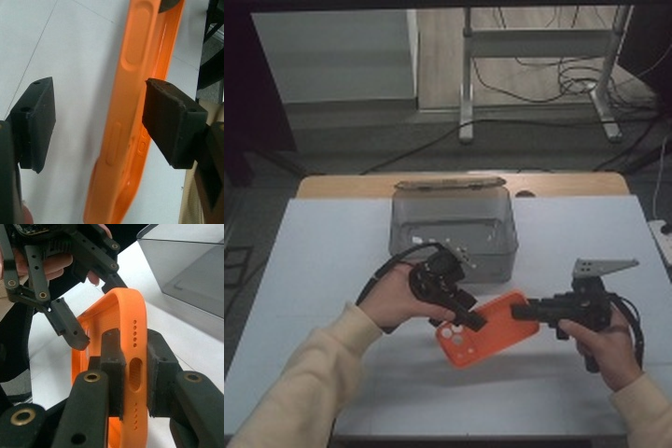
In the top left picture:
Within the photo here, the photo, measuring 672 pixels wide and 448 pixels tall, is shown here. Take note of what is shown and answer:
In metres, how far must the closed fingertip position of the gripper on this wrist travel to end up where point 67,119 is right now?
0.090

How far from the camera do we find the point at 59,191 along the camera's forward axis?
0.569 feet

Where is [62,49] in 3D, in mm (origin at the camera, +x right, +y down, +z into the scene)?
(-51, -63, 202)

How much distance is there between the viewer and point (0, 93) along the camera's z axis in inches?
6.55

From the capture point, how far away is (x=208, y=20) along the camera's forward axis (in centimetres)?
32.9

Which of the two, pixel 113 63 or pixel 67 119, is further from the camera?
pixel 113 63

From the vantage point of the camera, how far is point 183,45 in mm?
285

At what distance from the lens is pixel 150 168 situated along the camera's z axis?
22.2 cm

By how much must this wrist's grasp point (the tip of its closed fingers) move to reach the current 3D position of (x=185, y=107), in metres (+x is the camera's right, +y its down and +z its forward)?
(0.036, 0.003, -0.029)

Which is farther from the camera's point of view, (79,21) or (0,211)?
(79,21)

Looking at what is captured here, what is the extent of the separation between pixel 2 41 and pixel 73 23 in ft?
0.254

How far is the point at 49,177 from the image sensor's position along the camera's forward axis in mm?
172

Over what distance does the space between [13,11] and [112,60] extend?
0.112 m

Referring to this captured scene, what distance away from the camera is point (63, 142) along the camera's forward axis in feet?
0.602

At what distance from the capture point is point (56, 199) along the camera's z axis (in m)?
0.171

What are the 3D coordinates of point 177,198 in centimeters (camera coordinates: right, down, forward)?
(7.0, 9.4, 23.1)

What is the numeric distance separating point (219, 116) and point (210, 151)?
1.199ft

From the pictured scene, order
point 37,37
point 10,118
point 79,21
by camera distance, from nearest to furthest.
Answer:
point 10,118 → point 37,37 → point 79,21

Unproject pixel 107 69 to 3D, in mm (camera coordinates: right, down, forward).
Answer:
(-5, -46, 222)

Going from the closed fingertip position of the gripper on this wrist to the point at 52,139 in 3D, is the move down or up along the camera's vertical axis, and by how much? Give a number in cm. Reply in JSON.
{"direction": "down", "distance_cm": 3.0}

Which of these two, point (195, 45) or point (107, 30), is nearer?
point (107, 30)

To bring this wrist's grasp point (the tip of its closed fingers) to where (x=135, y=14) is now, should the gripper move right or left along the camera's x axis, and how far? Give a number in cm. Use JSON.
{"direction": "right", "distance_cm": 2.0}

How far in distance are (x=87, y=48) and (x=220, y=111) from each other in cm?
31.3

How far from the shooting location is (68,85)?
0.197 meters

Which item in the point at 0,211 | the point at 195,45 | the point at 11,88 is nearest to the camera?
the point at 0,211

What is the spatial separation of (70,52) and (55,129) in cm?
8.1

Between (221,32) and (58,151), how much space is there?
1.521m
